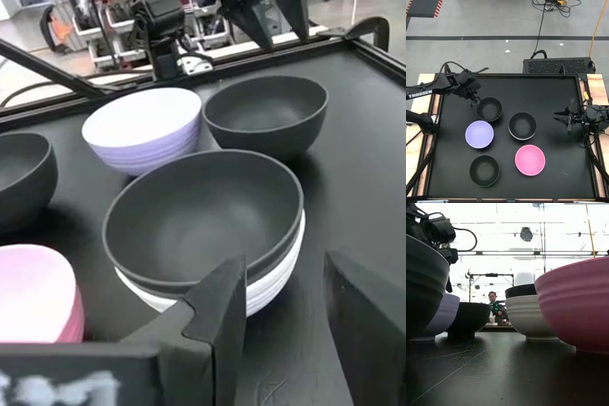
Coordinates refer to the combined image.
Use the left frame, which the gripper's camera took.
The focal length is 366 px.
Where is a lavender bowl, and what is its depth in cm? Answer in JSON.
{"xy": [143, 127], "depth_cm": 50.4}
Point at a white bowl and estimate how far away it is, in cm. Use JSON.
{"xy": [281, 274], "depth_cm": 24.7}
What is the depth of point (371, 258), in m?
0.322
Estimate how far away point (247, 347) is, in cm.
27.6
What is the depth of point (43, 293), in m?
0.306
